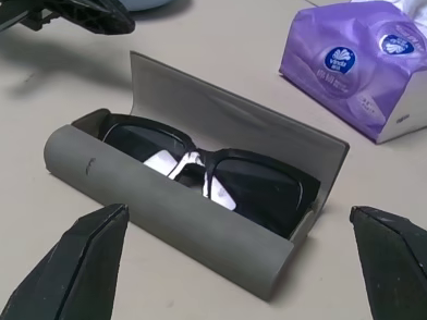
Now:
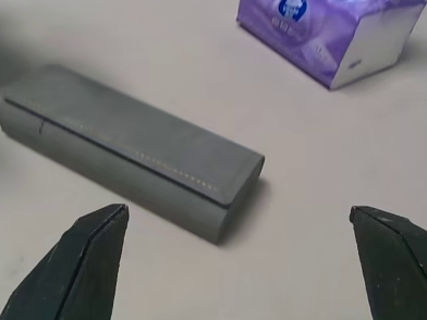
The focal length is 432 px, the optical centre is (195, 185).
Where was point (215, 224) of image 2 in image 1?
[266, 281]
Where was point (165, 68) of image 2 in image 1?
hidden
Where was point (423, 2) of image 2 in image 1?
out of view
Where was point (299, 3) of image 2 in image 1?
[346, 57]
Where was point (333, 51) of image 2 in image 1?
[382, 105]
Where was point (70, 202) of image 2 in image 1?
hidden
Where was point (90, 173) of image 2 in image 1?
[135, 217]
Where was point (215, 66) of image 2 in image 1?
hidden
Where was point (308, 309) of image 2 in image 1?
out of view
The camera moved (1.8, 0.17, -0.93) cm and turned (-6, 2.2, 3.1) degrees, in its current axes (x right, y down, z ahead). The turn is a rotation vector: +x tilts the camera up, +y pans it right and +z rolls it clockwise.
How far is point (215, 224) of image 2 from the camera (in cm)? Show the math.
Same point in image 1: (266, 281)
Lens distortion: small
Without the rotation = (266, 281) rotated by (6, -2.2, -3.1) degrees = (252, 231)
Disparity in x = 252 - 215 = 37 px
Pixels from centre = 252 - 195 = 57 px
Depth = (focal length * move right - pixels from centre * move ahead) / disparity = (432 * 1.8 - 57 * (-0.93)) / 37 = (777.6 - (-53.01)) / 37 = 830.61 / 37 = 22.4 cm
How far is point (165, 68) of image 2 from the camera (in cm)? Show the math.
Same point in image 1: hidden, so can't triangulate
Depth by eye ~ 33.6 cm
